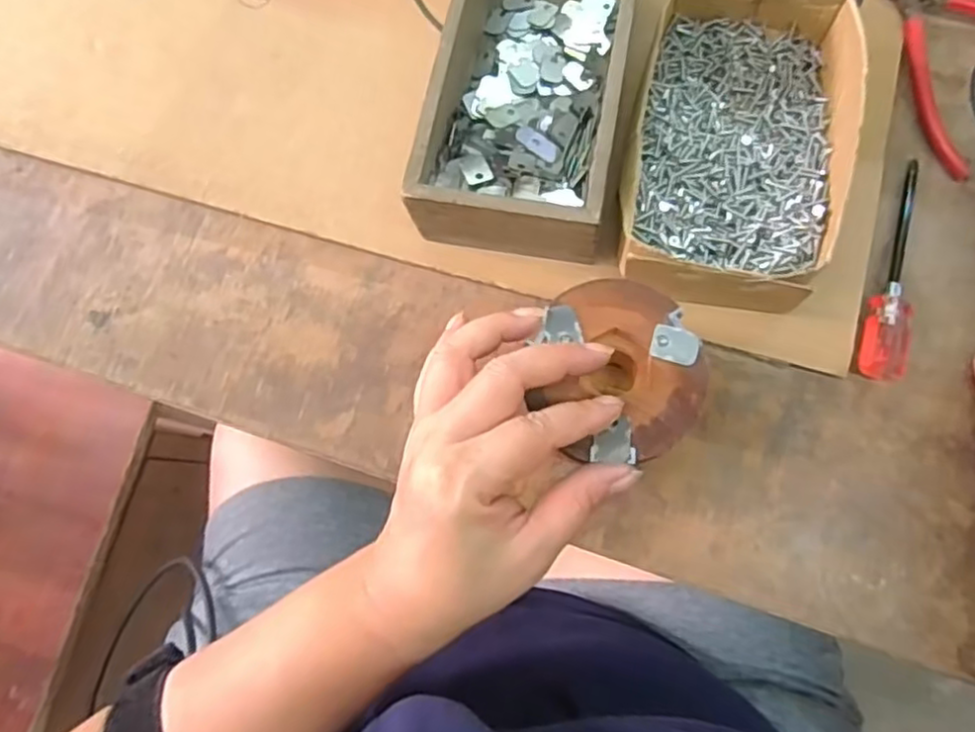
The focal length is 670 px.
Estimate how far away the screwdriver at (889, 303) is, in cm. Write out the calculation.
Edges: (908, 162), (880, 381)
Actual size parallel to the image plane ≈ 12.6 cm
Size in pixels = √((908 - 880)² + (381 - 162)²) = 221 px
Depth = focal length × actual size / size in pixels = 670 × 12.6 / 221 = 38.2 cm
